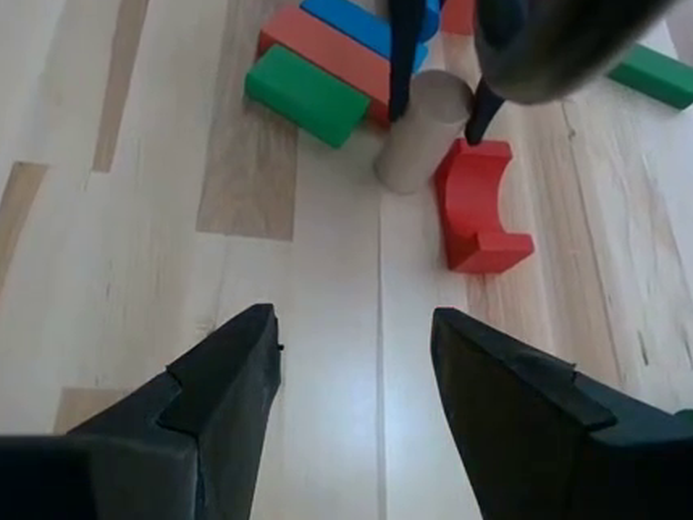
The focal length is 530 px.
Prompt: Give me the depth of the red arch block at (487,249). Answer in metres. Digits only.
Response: 0.235

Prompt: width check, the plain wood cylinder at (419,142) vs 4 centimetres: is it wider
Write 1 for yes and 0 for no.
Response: 0

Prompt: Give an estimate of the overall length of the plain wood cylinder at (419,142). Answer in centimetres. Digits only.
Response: 6.5

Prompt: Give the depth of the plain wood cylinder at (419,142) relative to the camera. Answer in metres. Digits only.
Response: 0.238

